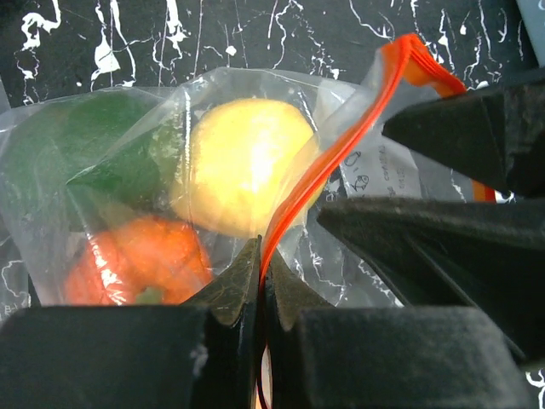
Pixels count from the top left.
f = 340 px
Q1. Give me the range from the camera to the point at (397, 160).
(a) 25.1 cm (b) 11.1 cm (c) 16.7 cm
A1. a

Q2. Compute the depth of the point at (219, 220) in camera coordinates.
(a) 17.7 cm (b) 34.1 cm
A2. a

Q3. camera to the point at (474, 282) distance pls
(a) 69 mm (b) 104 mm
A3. b

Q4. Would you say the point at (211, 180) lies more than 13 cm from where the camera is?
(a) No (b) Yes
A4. b

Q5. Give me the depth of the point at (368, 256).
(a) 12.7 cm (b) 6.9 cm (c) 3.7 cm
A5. a

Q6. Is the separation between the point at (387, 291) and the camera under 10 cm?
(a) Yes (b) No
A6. b

